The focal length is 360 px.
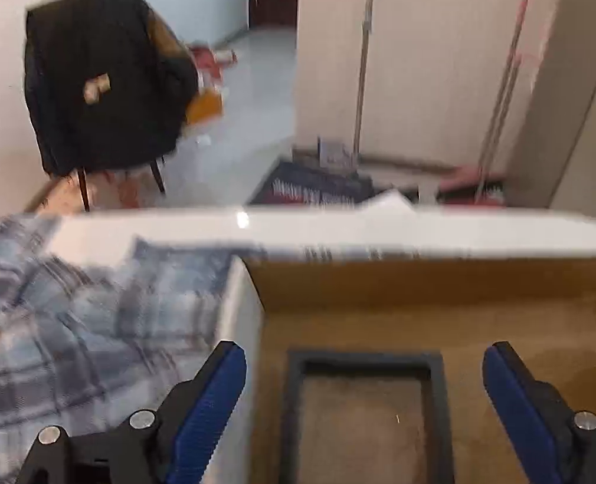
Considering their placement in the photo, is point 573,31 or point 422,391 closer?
point 422,391

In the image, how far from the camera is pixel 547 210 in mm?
969

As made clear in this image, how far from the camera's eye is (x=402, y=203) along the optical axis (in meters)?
1.140

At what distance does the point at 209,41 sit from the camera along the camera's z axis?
2943 mm

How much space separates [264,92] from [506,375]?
2.446 m

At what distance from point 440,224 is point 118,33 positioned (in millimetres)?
1156

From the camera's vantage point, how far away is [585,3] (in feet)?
2.162

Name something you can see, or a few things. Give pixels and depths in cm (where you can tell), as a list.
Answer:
- blue plaid shirt (41,321)
- open cardboard box (435,280): 16.8 cm
- clear pane (366,435)

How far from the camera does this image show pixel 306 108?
57.18 inches

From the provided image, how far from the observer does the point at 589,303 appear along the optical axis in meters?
0.170

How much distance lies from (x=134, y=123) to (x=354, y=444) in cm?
119.4

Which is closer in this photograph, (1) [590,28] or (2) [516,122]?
(1) [590,28]

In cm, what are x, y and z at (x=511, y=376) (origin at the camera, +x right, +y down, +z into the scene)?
(5.6, 3.6, 7.9)

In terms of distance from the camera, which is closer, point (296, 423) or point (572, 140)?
point (296, 423)

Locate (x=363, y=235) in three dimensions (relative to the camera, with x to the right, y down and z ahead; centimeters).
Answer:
(4.4, -0.4, 23.8)

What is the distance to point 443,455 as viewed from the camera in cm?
11.7

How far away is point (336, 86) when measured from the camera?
1335 millimetres

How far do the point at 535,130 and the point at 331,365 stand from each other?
4.505 feet
